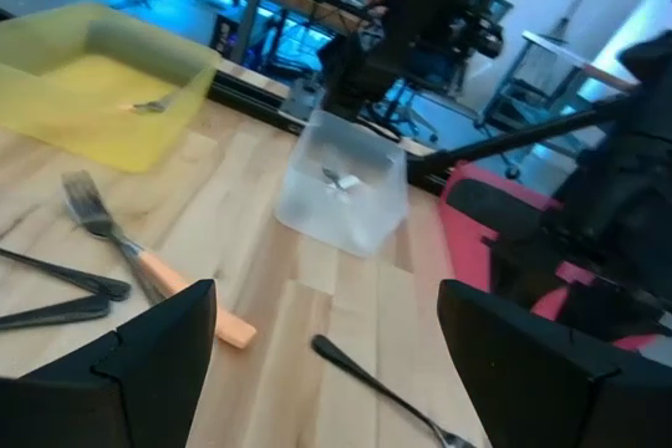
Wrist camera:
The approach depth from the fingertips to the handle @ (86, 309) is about 0.135 meters.
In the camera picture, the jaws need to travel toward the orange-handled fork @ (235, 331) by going down.
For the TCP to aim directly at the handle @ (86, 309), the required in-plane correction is 0.147 meters to the left and 0.086 meters down.
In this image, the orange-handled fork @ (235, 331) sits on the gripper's left.
